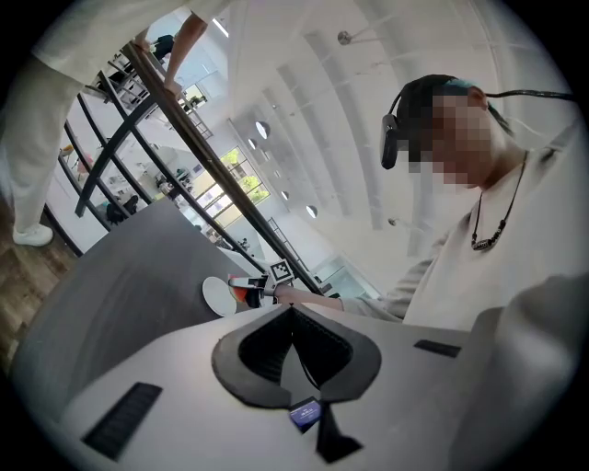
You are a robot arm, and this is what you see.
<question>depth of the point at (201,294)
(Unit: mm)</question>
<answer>388 mm</answer>
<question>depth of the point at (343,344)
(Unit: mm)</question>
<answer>57 mm</answer>
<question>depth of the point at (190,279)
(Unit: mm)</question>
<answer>387 mm</answer>
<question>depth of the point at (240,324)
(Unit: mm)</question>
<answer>72 mm</answer>
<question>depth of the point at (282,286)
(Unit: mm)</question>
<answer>406 mm</answer>
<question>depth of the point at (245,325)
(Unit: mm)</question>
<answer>71 mm</answer>
